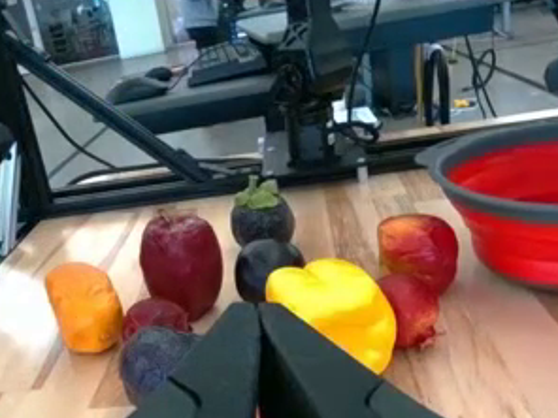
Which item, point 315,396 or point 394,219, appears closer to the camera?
point 315,396

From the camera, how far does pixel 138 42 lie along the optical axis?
431.6 cm

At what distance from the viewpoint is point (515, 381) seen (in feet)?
1.216

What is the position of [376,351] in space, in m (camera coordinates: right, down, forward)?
(0.054, 0.081, 0.355)

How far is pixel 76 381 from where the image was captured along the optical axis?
416 mm

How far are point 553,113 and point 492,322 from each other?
0.471 meters

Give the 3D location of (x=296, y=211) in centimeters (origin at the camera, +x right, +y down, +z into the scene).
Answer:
(1.7, 0.3, 66.9)

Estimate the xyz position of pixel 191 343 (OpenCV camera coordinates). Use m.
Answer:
(-0.053, 0.081, 0.364)

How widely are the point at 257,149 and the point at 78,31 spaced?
3803mm

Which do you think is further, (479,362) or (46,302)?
(46,302)

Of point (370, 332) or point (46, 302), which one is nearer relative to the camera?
point (370, 332)

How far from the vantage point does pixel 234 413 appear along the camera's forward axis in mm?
66

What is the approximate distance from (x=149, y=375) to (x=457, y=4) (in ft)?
3.231

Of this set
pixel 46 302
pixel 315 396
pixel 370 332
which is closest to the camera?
pixel 315 396

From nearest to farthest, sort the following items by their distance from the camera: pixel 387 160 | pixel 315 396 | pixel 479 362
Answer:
pixel 315 396 → pixel 479 362 → pixel 387 160

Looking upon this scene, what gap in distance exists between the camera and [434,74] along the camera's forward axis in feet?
5.313

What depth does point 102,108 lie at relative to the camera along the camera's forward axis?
727 mm

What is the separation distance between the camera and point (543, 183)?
57.2 centimetres

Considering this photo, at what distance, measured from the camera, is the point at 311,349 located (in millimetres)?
86

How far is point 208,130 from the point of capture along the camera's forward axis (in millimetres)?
1103

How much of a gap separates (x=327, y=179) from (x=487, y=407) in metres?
0.421

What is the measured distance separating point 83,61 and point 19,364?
4.209 m

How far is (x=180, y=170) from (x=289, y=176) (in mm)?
134
